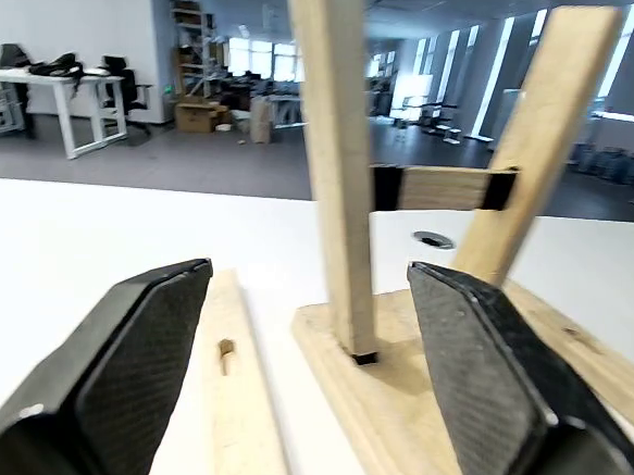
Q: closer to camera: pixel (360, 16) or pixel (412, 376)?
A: Pixel (360, 16)
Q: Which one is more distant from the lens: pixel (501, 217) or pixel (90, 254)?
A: Pixel (90, 254)
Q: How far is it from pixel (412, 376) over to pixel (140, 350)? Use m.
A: About 0.184 m
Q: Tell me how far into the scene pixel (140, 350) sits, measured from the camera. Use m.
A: About 0.062 m
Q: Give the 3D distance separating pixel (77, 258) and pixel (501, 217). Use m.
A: About 0.383 m
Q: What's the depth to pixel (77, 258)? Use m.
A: About 0.332 m
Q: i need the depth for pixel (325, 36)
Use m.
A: About 0.134 m
